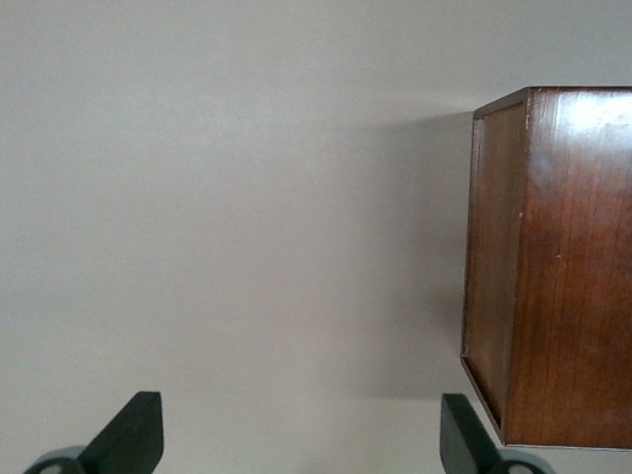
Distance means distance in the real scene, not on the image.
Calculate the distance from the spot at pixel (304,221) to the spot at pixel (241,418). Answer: Around 314 millimetres.
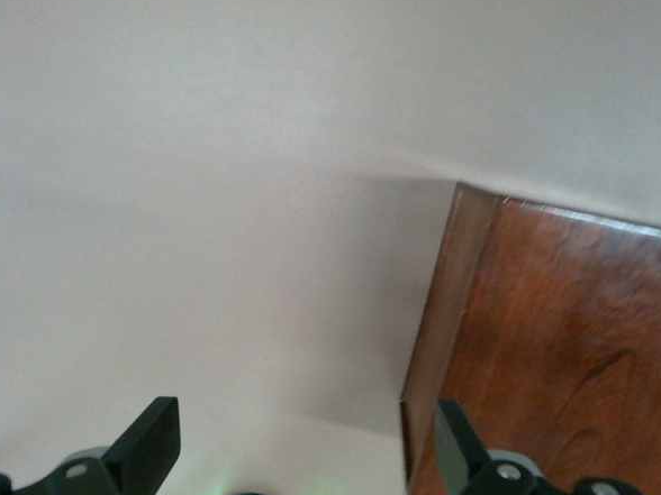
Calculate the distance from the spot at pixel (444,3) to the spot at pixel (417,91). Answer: Around 108 millimetres.
